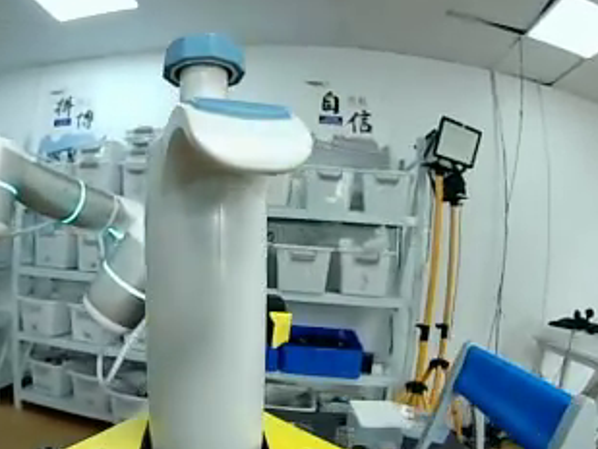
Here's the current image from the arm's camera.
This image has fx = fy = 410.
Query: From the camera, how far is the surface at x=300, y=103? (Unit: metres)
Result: 2.71
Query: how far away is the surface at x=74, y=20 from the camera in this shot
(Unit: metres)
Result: 2.21
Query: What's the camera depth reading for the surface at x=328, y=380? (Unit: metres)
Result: 1.97
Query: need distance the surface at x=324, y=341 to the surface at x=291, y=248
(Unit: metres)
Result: 0.70
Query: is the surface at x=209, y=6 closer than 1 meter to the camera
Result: no
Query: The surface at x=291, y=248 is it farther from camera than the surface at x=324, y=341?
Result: no
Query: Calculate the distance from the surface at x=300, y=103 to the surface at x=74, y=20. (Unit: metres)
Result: 1.65
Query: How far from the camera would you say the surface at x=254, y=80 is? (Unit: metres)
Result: 2.73
